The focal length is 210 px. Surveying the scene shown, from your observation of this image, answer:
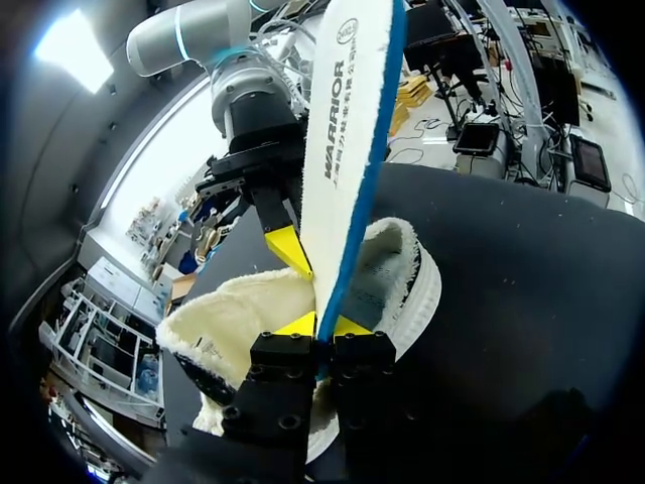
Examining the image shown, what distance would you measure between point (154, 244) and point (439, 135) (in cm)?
523.0

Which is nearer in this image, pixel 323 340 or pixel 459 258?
pixel 323 340

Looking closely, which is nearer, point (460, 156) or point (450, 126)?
point (460, 156)

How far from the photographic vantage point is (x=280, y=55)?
90.5 centimetres

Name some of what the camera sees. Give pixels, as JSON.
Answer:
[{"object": "insole", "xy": [353, 132]}]

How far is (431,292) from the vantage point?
0.374ft

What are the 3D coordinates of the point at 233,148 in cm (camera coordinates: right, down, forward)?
(-7.5, -7.2, 15.3)

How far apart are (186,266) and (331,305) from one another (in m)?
4.306

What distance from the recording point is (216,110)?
18.5 cm

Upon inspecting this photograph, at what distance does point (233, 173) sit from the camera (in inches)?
5.95

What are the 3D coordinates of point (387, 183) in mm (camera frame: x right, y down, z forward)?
(79, -67, 254)

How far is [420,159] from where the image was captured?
4.692 ft

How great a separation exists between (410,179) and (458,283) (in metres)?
0.140

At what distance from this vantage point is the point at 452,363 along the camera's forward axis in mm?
101

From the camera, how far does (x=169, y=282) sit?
2.660 m

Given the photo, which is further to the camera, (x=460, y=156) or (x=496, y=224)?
(x=460, y=156)

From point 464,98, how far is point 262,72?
2.429 metres

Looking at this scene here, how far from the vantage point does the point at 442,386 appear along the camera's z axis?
9.5 cm
